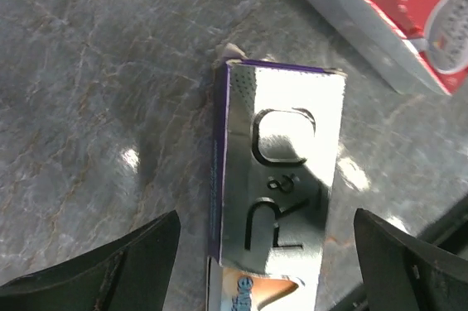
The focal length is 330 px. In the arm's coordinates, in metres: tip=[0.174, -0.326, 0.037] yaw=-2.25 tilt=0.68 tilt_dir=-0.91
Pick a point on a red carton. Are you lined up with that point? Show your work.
Red carton: pixel (424, 31)
Spot straight below the gripper: (266, 219)
Offset right in the picture ≈ 0.066 m
Offset up in the picture ≈ 0.081 m
Picture right, in the arm's axes = (cos(yaw), sin(yaw)) = (cos(-2.25), sin(-2.25)) = (-0.628, -0.778)
Picture up, in the arm's axes = (-sin(yaw), cos(yaw)) = (0.778, -0.628)
Move = offset right × picture right + offset up × picture up = 0.066 × (-0.628, -0.778) + 0.081 × (0.778, -0.628) = (0.022, -0.102) m
New position = tip + move = (0.174, -0.326) + (0.022, -0.102) = (0.196, -0.428) m
Distance to move = √(0.022² + (-0.102)²) = 0.104 m
Lined up (within 0.02 m)? 0.104 ≥ 0.02, so no
